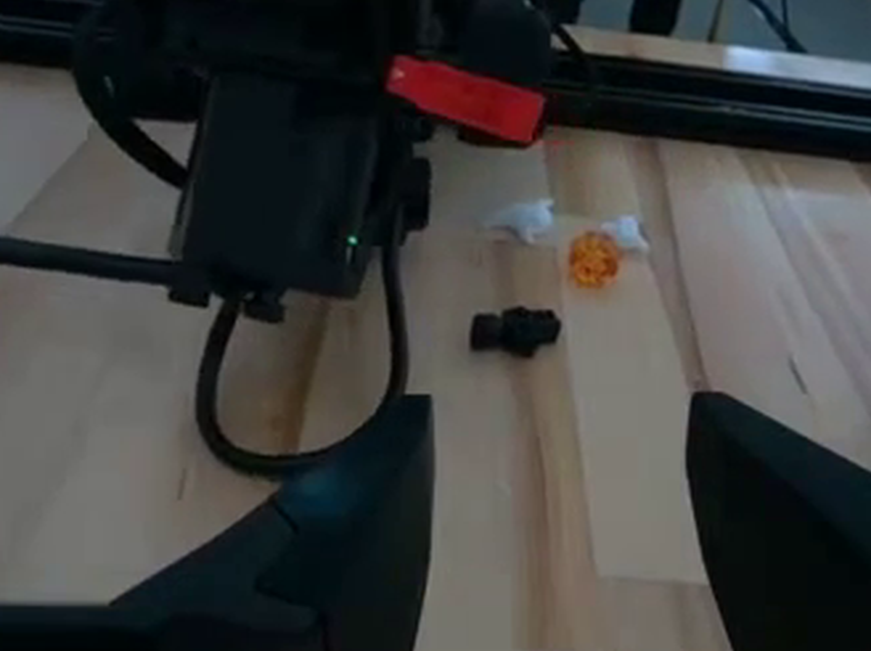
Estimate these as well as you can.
### Would a line sliding down from the top of the photo reach the white trinket at [522, 220] before the black trinket at [512, 332]?
yes

### If the items were listed from top to bottom as they appear in the image, would the black trinket at [512, 332] come after the white trinket at [522, 220]?
yes

